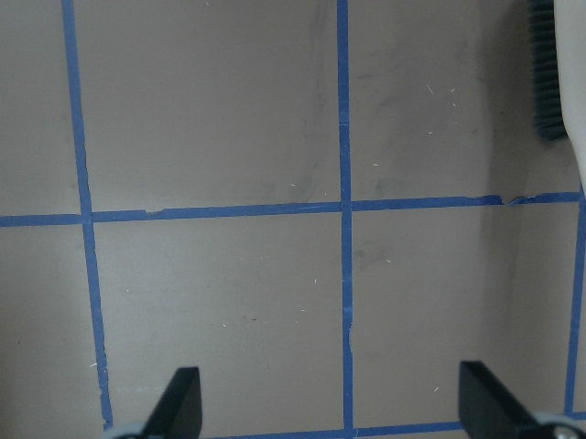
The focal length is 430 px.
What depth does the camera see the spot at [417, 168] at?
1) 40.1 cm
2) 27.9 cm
1
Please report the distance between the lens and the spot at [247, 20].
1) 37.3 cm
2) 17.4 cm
1
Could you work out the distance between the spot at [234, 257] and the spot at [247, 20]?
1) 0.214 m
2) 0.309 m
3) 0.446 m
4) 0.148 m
1
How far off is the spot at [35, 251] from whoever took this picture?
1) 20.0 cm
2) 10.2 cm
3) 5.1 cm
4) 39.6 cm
4
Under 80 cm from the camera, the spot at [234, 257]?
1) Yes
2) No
1
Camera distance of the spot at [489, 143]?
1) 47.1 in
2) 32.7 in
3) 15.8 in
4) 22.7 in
3
